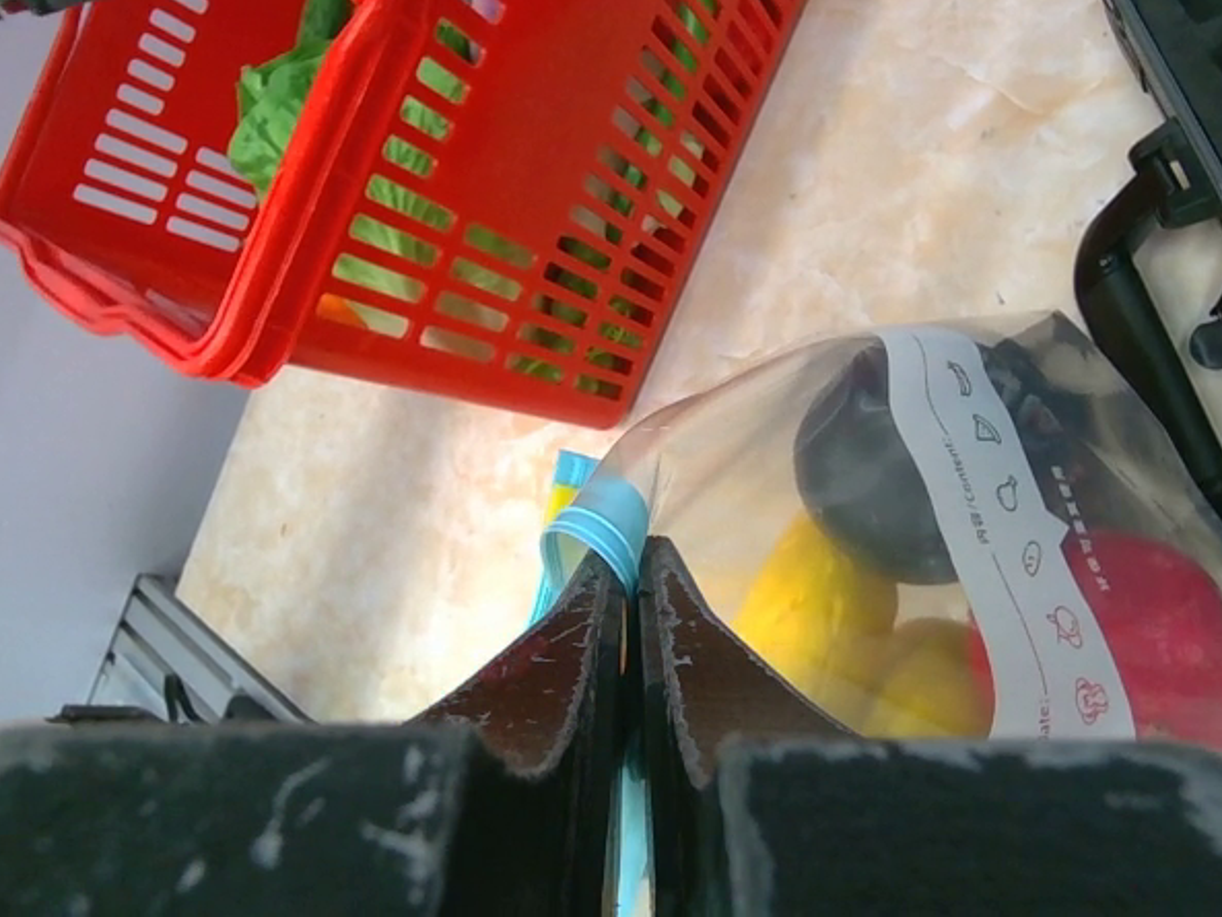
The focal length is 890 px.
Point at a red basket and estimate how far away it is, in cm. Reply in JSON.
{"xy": [487, 293], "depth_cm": 37.7}
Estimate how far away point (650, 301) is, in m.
0.464
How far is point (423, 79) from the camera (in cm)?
33.4
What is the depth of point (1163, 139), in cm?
32.0
